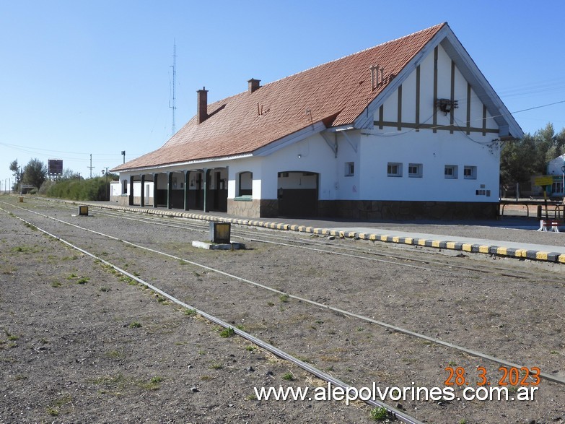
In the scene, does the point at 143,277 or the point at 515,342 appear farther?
the point at 143,277

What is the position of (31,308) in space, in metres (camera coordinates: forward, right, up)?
(8.46, -3.60, -1.38)

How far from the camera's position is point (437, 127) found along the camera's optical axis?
31156mm

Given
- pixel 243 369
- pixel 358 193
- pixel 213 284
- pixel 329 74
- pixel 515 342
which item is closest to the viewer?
pixel 243 369

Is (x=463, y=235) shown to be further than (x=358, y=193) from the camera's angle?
No

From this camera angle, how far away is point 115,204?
57688 mm

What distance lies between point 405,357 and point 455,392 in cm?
108

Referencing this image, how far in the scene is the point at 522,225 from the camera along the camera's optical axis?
27.5 meters

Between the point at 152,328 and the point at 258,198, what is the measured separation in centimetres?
2295

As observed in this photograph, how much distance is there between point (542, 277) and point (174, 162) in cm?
3028

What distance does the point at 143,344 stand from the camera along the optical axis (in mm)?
6598

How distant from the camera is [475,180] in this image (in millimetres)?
32781

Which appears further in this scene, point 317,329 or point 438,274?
point 438,274

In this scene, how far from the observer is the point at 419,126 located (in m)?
30.6

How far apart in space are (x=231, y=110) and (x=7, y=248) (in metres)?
31.3

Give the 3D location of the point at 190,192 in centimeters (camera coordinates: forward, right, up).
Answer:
(4597, -714, 152)

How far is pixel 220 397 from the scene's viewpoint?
4984 mm

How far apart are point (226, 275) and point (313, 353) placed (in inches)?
221

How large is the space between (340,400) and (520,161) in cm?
7194

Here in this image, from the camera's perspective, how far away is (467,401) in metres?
4.93

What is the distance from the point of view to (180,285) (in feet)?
34.5

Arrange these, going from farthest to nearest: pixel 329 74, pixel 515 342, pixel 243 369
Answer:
1. pixel 329 74
2. pixel 515 342
3. pixel 243 369

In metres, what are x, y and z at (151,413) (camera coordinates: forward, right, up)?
(4.63, -1.03, -1.58)
